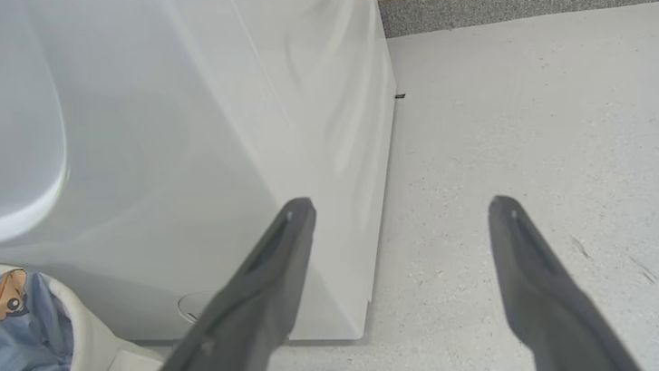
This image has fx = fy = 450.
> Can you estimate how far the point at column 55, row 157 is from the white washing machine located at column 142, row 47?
Roughly 139 mm in a straight line.
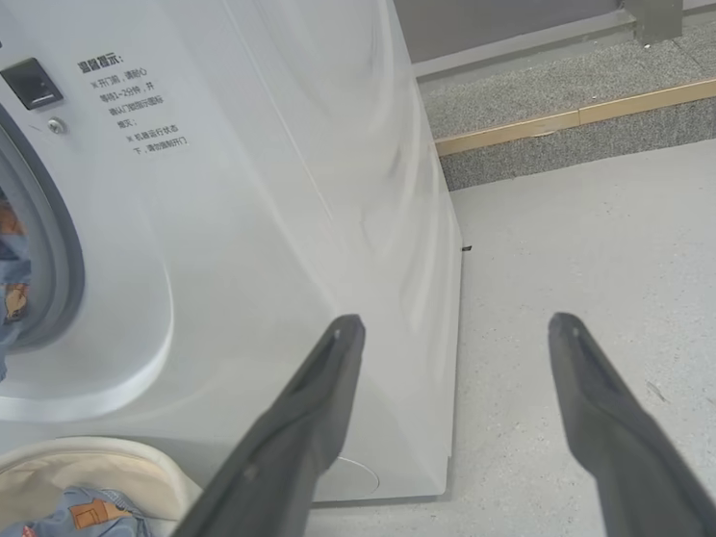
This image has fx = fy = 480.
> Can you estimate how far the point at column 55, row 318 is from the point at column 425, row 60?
Roughly 953 mm in a straight line.
